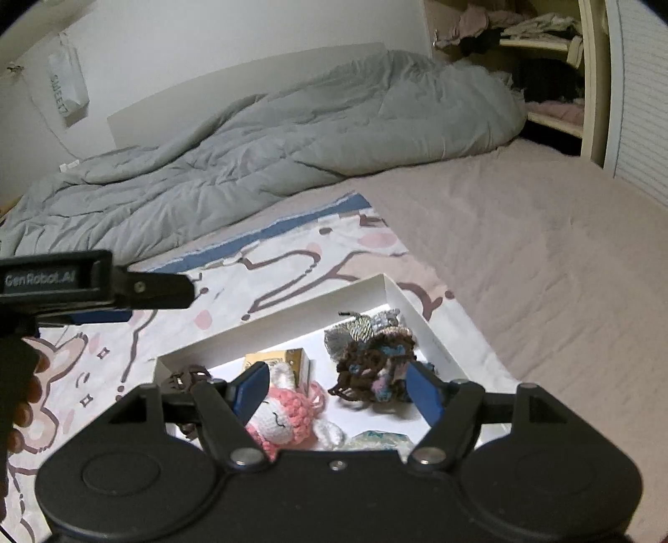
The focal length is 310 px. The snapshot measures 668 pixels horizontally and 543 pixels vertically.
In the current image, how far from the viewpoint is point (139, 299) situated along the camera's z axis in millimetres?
127

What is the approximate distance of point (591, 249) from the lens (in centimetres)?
41.3

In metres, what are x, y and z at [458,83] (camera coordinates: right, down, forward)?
(0.378, -0.665, 0.790)

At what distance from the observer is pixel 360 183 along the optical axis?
0.75 meters

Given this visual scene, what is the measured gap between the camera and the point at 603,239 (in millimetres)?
424

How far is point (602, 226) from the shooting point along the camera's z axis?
44.9cm

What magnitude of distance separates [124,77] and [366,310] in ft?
4.25

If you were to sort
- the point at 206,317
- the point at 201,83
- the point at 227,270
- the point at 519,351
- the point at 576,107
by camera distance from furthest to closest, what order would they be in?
the point at 201,83 > the point at 576,107 > the point at 227,270 > the point at 206,317 > the point at 519,351

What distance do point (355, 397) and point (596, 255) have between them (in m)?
0.47

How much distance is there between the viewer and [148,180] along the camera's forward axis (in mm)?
803

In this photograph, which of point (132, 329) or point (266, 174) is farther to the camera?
point (266, 174)

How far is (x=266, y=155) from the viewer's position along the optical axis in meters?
0.73

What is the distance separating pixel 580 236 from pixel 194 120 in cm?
127.7

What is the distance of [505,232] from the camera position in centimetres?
50.0

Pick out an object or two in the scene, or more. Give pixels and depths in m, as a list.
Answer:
- box (267,334): 0.380 m
- brown scrunchie (372,368): 0.274 m
- doll (284,414): 0.257 m

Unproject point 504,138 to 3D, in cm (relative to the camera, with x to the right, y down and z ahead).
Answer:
(50.8, -47.3, 79.0)

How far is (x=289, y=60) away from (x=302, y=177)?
65.8 cm

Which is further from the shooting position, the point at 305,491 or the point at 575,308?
the point at 575,308
